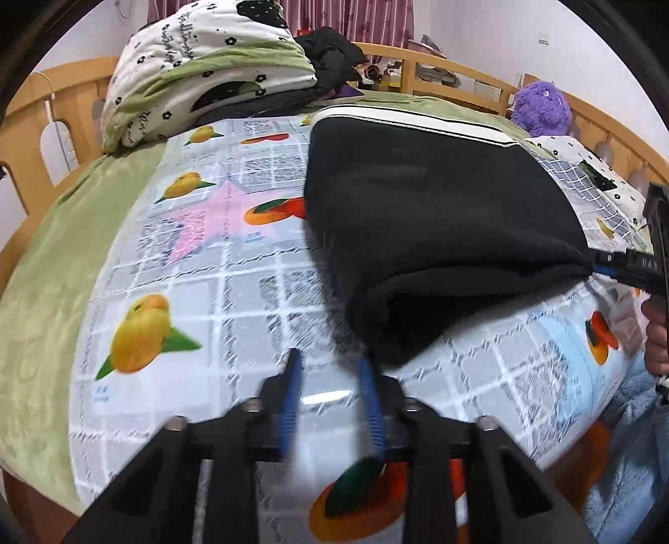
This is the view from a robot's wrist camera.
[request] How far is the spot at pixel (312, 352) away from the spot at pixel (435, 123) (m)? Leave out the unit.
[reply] 0.310
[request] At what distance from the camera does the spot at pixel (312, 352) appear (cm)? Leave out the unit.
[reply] 14.2
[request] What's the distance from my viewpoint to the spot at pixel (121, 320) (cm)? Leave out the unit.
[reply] 14.7
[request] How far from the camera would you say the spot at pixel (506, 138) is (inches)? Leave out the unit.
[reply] 10.5
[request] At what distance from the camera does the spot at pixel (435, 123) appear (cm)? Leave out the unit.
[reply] 25.8
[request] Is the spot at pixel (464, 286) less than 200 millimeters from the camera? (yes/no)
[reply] yes
